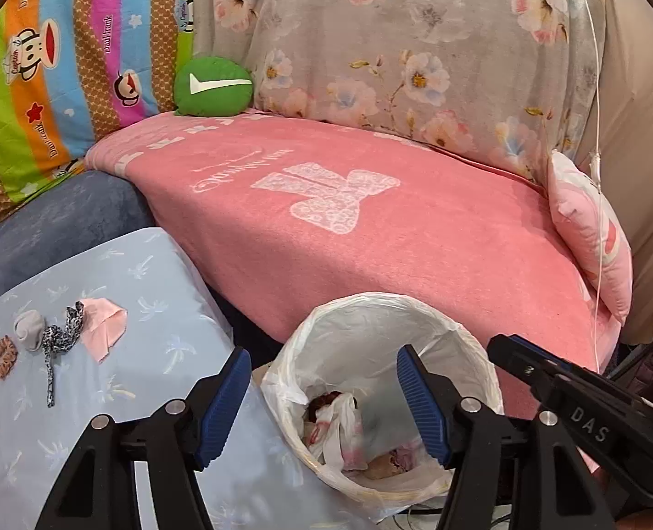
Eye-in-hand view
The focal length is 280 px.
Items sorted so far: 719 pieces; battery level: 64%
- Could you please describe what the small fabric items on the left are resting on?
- They are resting on a light blue surface with a pale leaf-like pattern.
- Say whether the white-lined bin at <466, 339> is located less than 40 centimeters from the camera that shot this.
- Yes.
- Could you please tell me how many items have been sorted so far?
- 719 pieces.
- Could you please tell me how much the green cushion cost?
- I can't tell from the photo.
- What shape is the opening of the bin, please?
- Roughly round.
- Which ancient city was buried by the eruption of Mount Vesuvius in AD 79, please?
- Pompeii.
